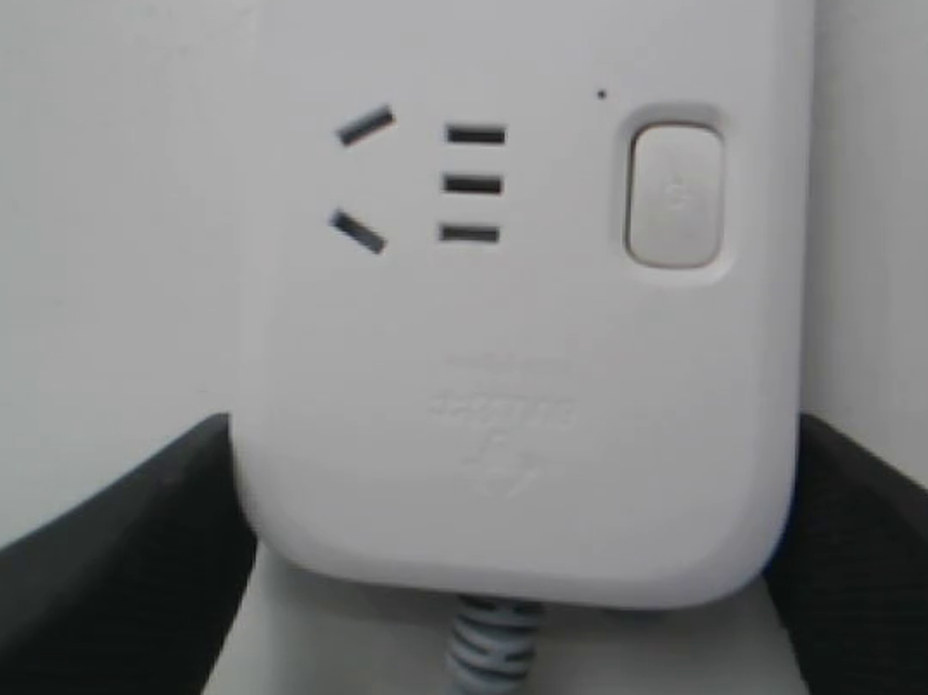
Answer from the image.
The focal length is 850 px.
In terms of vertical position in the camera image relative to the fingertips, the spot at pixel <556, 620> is further down.
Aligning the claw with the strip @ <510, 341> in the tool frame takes 0.001 m left and 0.029 m up.
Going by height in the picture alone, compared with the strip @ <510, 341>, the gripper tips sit lower.
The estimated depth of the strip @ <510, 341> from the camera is 0.103 m.
